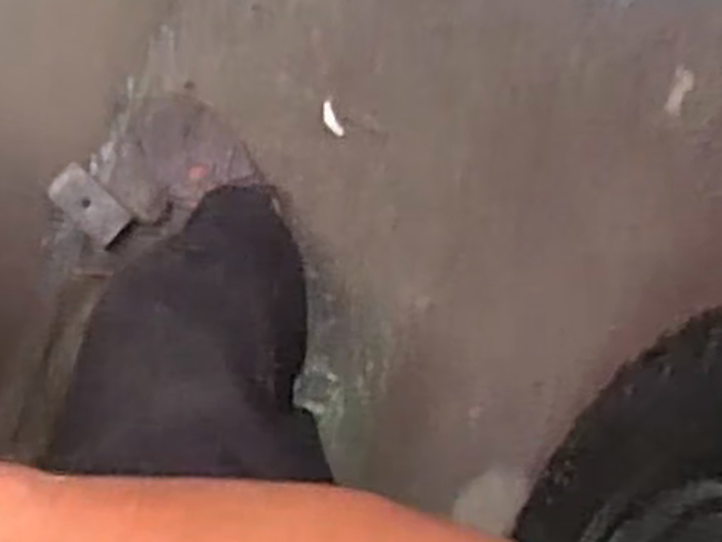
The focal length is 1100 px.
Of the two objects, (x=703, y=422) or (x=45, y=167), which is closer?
(x=703, y=422)

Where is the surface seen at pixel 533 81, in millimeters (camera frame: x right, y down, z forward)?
(199, -223, 1314)

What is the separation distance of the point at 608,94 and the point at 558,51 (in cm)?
8.0

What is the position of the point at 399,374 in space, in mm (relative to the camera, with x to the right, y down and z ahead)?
(42, 118, 1295)

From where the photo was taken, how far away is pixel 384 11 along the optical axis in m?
1.284

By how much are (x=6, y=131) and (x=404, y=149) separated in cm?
45.8

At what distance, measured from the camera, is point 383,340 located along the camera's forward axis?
129.4 cm

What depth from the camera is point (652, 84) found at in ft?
4.442

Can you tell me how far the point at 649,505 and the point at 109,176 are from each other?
2.130 feet

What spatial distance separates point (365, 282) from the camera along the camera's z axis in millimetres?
1290

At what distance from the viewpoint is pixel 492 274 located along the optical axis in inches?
51.59

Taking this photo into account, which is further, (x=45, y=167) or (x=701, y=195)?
(x=701, y=195)

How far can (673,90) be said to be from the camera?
135.9 cm

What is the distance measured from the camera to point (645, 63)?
1349mm

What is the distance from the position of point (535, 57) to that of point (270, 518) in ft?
3.358

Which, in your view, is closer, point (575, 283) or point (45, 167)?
point (45, 167)

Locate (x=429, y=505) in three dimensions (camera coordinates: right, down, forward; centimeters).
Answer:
(7.4, 26.3, 128.5)

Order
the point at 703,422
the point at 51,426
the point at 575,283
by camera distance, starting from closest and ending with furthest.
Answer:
1. the point at 703,422
2. the point at 51,426
3. the point at 575,283

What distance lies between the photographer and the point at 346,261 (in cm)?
128.6

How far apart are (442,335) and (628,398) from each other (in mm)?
221

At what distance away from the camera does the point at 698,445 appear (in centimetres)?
107.8

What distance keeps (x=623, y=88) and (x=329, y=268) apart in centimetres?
40.9

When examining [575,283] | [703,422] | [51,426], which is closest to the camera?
[703,422]
